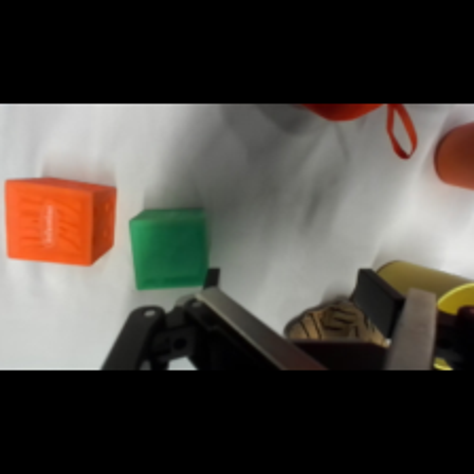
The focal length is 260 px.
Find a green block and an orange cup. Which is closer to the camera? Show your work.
Green block: pixel (170, 248), depth ≈ 19.0 cm
Orange cup: pixel (456, 153), depth ≈ 22.8 cm
Compare the depths: 19.0 < 22.8
Closer: green block
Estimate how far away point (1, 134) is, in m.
0.206
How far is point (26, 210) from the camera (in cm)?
17.3
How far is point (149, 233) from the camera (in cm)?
18.6
